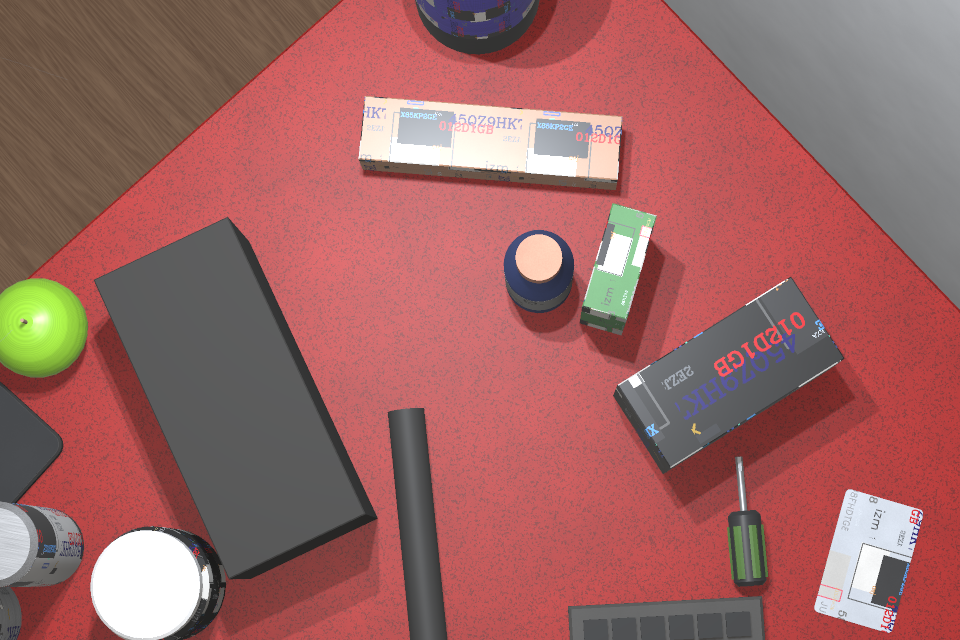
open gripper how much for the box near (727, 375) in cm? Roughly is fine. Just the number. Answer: 6
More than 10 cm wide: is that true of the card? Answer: No.
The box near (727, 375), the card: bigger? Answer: box
